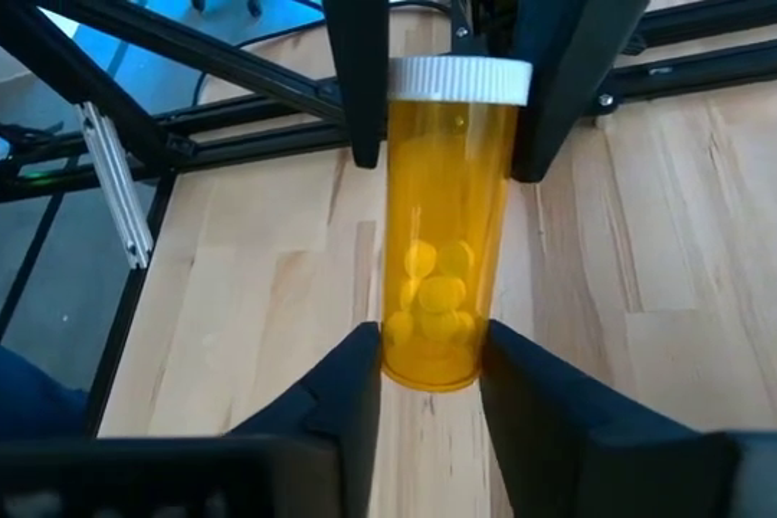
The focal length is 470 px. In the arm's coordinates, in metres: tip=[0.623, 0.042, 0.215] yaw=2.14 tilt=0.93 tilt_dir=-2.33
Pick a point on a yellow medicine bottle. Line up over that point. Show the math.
Yellow medicine bottle: at (456, 94)
Where the gripper would land: (435, 338)
Error right in the image ~ 0.016 m
Error up in the image ~ 0.024 m
Image right, in the arm's axes = (cos(yaw), sin(yaw)) = (cos(2.14), sin(2.14)) = (-0.539, 0.842)
Image up, in the arm's axes = (-sin(yaw), cos(yaw)) = (-0.842, -0.539)
Move = error right * image right + error up * image up = 0.016 * (-0.539, 0.842) + 0.024 * (-0.842, -0.539) = (-0.029, 0.001) m
Target = tip + move = (0.623, 0.042) + (-0.029, 0.001) = (0.594, 0.043) m
Length of the move = sqrt((-0.029)**2 + 0.001**2) = 0.029 m
Lined up already (within 0.02 m)? 0.029 >= 0.02, so no
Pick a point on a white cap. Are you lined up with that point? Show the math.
White cap: at (428, 78)
Where the gripper would land: (435, 338)
Error right in the image ~ 0.011 m
Error up in the image ~ 0.026 m
Image right, in the arm's axes = (cos(yaw), sin(yaw)) = (cos(2.14), sin(2.14)) = (-0.539, 0.842)
Image up, in the arm's axes = (-sin(yaw), cos(yaw)) = (-0.842, -0.539)
Move = error right * image right + error up * image up = 0.011 * (-0.539, 0.842) + 0.026 * (-0.842, -0.539) = (-0.028, -0.005) m
Target = tip + move = (0.623, 0.042) + (-0.028, -0.005) = (0.595, 0.037) m
Length of the move = sqrt((-0.028)**2 + (-0.005)**2) = 0.028 m
Lined up (within 0.02 m)? 0.028 >= 0.02, so no
